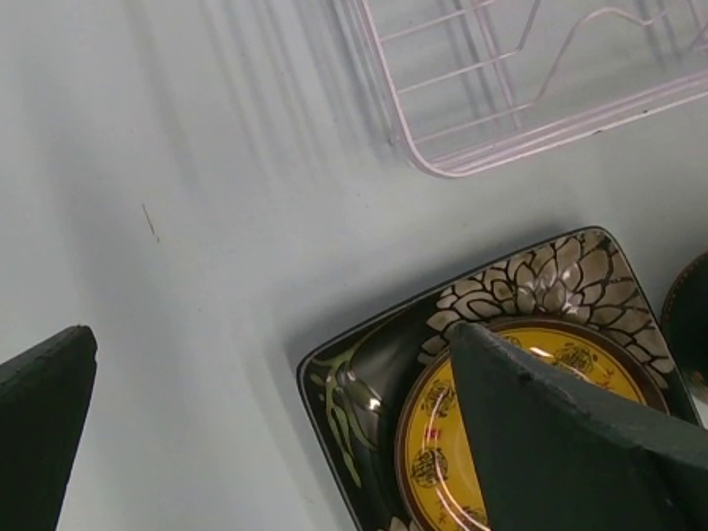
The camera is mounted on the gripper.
Would a person facing the camera need to reach to their right to get the square plate at 576,278?
no

Counting pixel columns from the left edge, does the square plate at 576,278 come before the middle column?
no

